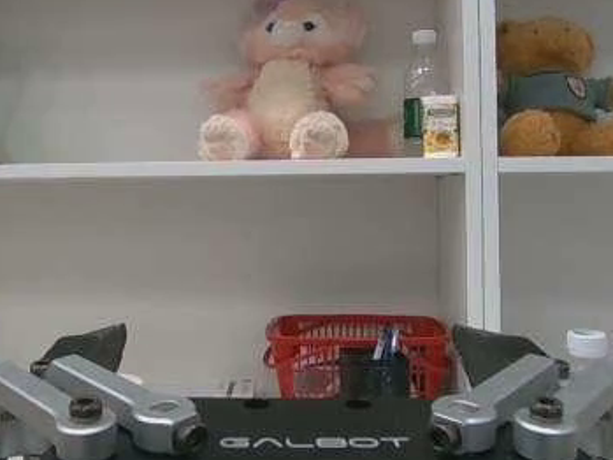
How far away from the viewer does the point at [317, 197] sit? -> approximately 108.1cm
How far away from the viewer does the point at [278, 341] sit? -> approximately 91.6cm
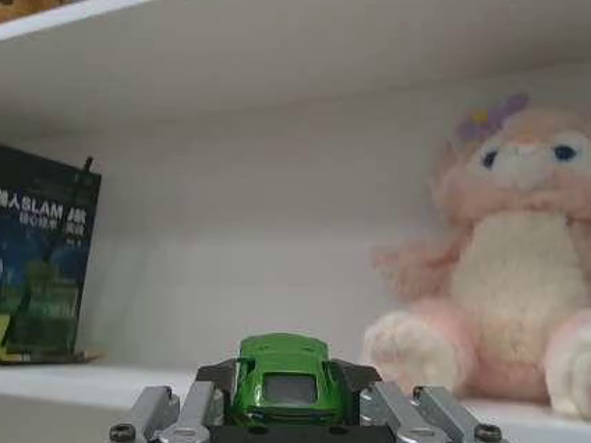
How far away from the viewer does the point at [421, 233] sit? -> approximately 58.9cm
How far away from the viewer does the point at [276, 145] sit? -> approximately 67.3cm
